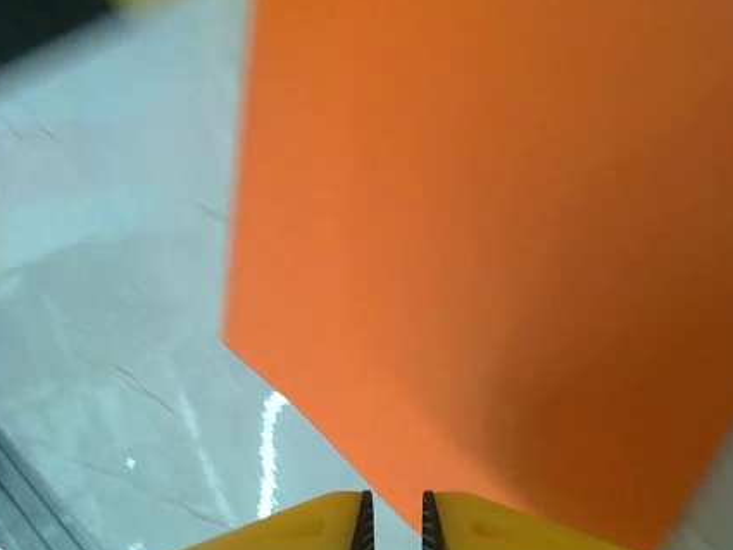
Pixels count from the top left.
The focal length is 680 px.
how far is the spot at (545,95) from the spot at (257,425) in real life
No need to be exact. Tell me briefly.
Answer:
I'd say 10 centimetres.
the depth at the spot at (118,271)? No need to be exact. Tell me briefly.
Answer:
18 centimetres or so.
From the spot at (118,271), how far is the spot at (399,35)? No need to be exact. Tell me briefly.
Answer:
11 centimetres
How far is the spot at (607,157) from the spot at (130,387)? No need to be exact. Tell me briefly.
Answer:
They're about 16 centimetres apart.
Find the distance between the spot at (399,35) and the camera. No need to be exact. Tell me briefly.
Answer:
Roughly 10 centimetres.
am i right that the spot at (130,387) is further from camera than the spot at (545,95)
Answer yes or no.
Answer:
Yes
